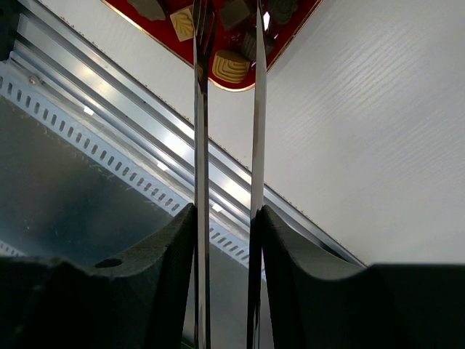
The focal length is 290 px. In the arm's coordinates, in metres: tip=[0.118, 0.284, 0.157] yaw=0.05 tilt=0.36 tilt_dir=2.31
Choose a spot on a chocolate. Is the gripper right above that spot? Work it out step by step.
Chocolate: pixel (235, 11)
Going straight down, the gripper lands at: (266, 108)
Error right in the image ≈ -0.027 m
Error up in the image ≈ 0.080 m
Image right, in the arm's axes = (cos(yaw), sin(yaw)) = (cos(0.05), sin(0.05)) = (0.999, 0.050)
Image up, in the arm's axes = (-sin(yaw), cos(yaw)) = (-0.050, 0.999)
Move = error right * image right + error up * image up = -0.027 * (0.999, 0.050) + 0.080 * (-0.050, 0.999) = (-0.031, 0.079) m
Goal = tip + move = (0.118, 0.284) + (-0.031, 0.079) = (0.087, 0.363) m
Length of the move = sqrt((-0.031)^2 + 0.079^2) = 0.085 m
Lined up (within 0.02 m)? 0.085 >= 0.02, so no
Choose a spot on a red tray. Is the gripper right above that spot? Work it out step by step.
Red tray: pixel (160, 30)
Going straight down, the gripper lands at: (266, 108)
Error right in the image ≈ -0.089 m
Error up in the image ≈ 0.066 m
Image right, in the arm's axes = (cos(yaw), sin(yaw)) = (cos(0.05), sin(0.05)) = (0.999, 0.050)
Image up, in the arm's axes = (-sin(yaw), cos(yaw)) = (-0.050, 0.999)
Move = error right * image right + error up * image up = -0.089 * (0.999, 0.050) + 0.066 * (-0.050, 0.999) = (-0.092, 0.061) m
Goal = tip + move = (0.118, 0.284) + (-0.092, 0.061) = (0.026, 0.345) m
Length of the move = sqrt((-0.092)^2 + 0.061^2) = 0.110 m
Lined up (within 0.02 m)? 0.110 >= 0.02, so no
